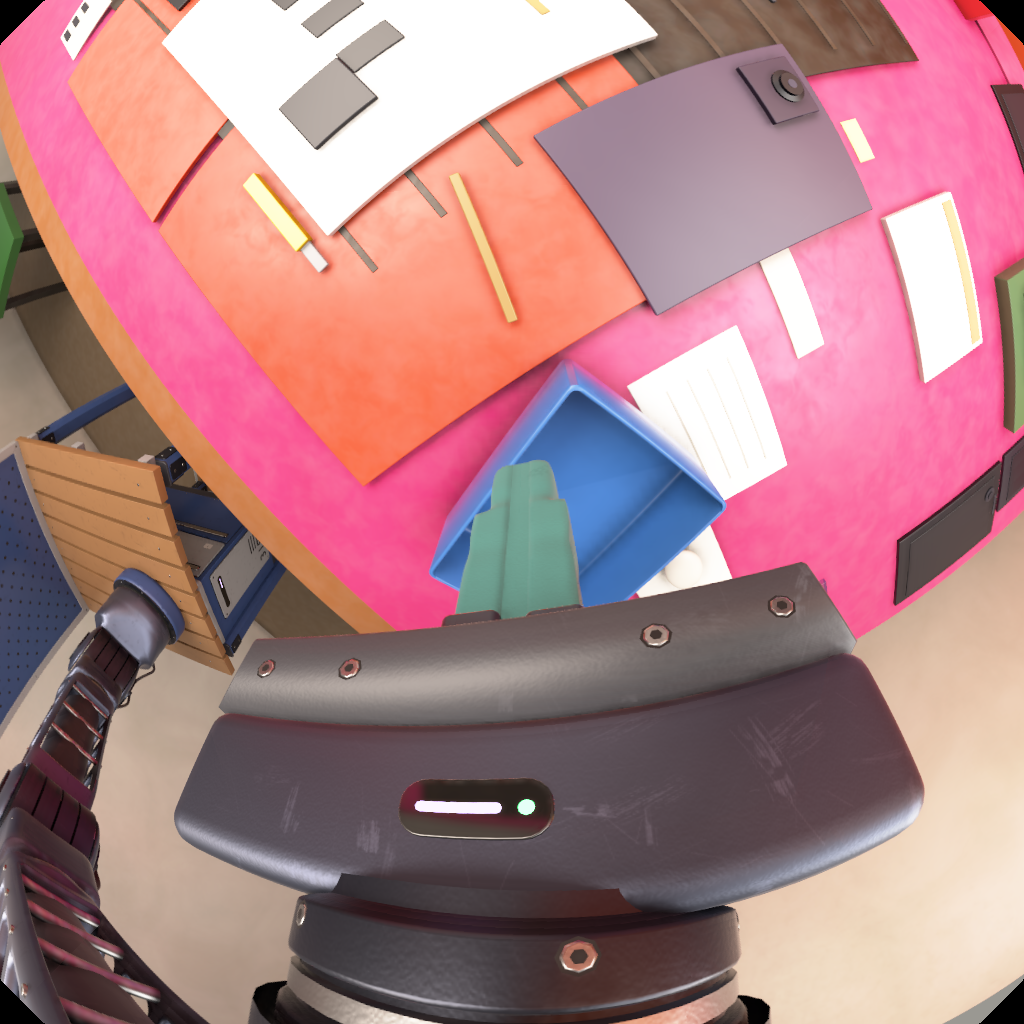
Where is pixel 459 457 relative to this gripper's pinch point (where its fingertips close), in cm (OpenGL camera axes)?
(-7.3, 6.1, -38.1)

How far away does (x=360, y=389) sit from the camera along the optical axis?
1.555 feet

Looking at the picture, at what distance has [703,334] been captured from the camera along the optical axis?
0.43 m

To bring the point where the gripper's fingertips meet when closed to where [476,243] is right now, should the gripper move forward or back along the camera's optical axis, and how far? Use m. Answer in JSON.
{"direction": "forward", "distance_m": 0.219}

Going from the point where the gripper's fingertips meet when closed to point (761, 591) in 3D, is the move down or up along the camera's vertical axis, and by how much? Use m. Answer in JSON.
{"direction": "down", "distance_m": 0.022}

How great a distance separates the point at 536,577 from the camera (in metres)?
0.09

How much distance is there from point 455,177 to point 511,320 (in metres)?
0.17

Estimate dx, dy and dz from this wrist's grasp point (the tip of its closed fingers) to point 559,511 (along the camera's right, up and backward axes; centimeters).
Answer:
(0.7, -0.9, 3.8)

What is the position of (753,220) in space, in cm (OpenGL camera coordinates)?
(26.6, 32.2, -32.7)

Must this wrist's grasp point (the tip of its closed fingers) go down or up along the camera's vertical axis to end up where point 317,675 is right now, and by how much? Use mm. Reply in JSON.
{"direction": "down", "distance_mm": 38}

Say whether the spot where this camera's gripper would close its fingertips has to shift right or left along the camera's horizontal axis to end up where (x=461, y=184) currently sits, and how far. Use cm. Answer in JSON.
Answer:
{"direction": "left", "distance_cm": 5.7}

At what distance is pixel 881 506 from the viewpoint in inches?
20.85

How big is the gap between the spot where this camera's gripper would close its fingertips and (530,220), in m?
0.36

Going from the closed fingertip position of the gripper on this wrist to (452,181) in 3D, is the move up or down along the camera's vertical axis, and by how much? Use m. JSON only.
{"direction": "up", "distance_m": 0.331}

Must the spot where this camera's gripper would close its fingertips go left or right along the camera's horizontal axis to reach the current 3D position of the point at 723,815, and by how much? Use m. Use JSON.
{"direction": "right", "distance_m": 0.017}

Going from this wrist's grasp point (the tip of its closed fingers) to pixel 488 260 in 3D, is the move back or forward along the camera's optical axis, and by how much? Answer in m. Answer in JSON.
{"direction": "forward", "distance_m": 0.229}

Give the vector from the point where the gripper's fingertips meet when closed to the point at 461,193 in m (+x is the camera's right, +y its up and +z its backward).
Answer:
(-0.058, 0.318, -0.188)

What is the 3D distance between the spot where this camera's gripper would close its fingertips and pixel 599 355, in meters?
0.36
